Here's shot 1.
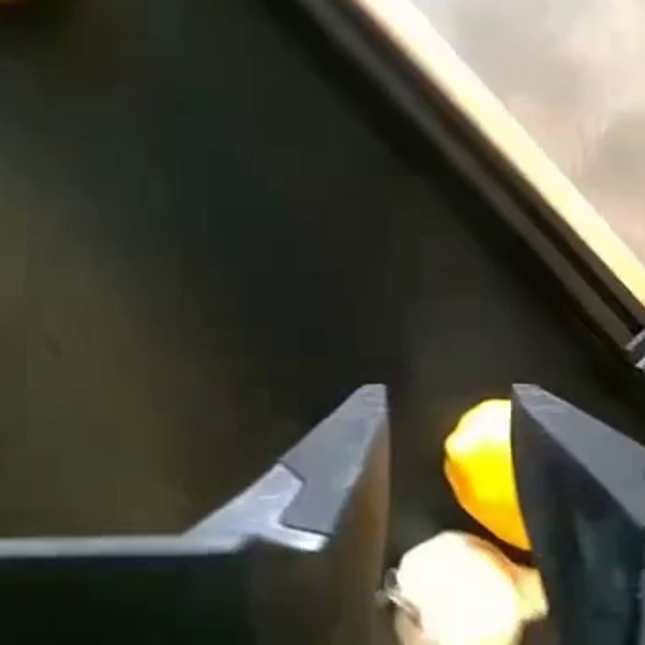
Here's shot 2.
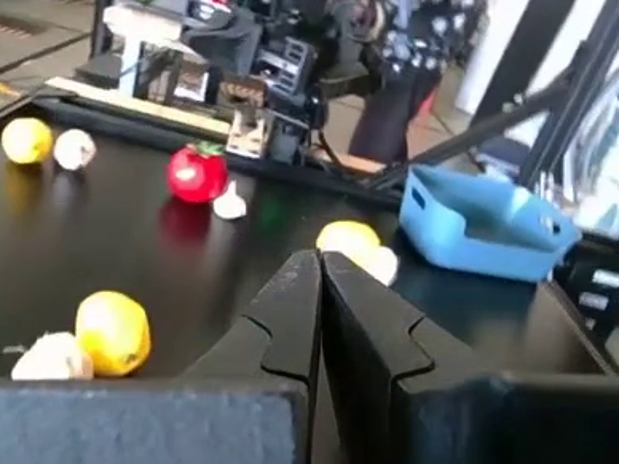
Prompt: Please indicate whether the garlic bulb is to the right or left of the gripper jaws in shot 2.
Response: Left

